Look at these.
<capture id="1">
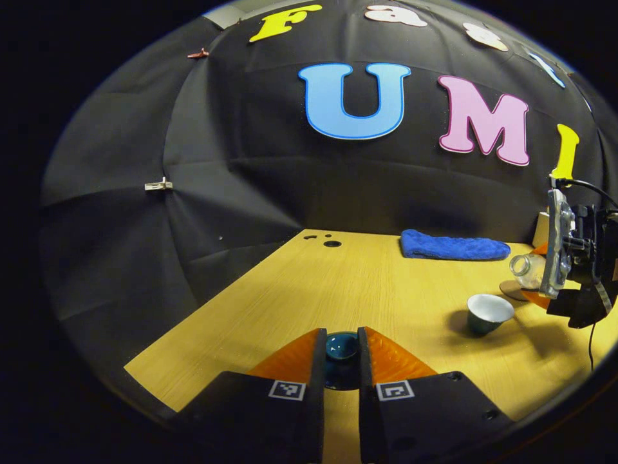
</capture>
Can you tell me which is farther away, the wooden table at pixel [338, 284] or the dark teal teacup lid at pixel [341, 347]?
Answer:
The wooden table sits farther back.
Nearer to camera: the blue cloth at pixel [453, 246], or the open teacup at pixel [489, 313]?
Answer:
The open teacup, it seems.
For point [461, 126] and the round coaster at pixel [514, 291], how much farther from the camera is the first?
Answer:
160 millimeters.
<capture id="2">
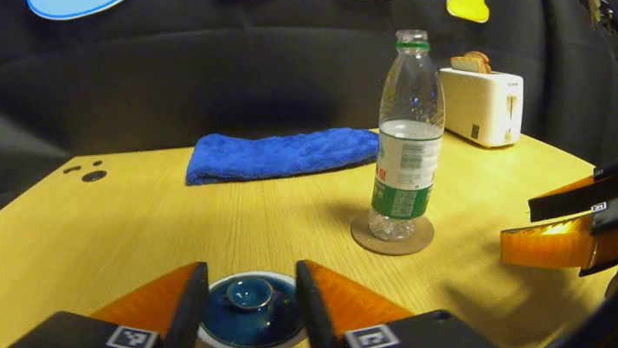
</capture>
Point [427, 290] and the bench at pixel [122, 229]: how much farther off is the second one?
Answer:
Close to 89 millimeters.
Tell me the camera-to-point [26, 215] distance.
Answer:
Close to 290 millimeters.
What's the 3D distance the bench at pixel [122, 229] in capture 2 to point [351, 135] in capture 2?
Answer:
About 429 millimeters apart.
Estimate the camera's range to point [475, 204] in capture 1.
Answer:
Close to 530 millimeters.
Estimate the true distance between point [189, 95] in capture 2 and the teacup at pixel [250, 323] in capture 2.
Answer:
Straight line: 507 millimeters.
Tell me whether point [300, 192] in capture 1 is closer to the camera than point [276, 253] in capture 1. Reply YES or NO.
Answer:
NO.
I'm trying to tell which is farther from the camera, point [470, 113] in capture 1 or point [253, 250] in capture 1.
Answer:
Point [253, 250] in capture 1.
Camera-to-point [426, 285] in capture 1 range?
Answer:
Approximately 383 millimeters.
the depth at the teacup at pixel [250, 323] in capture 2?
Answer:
Roughly 124 millimeters.
